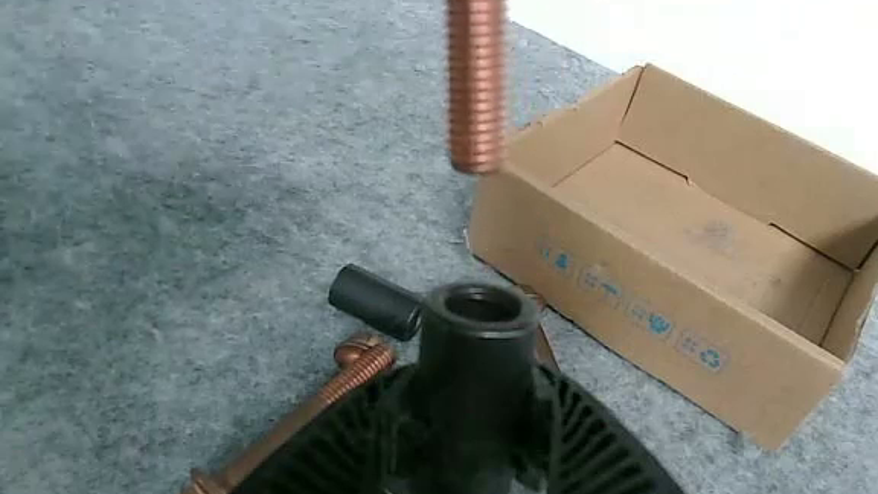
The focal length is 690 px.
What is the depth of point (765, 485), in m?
0.248
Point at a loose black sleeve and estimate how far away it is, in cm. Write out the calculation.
Location: (374, 299)
Edge pixels: (367, 323), (386, 281)
Size in pixels = √((386 - 367)² + (323 - 281)²) = 46 px
Actual size ≈ 1.7 cm
Depth = focal length × actual size / size in pixels = 690 × 1.7 / 46 = 25.5 cm
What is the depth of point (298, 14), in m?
0.438
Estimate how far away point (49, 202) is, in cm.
27.2
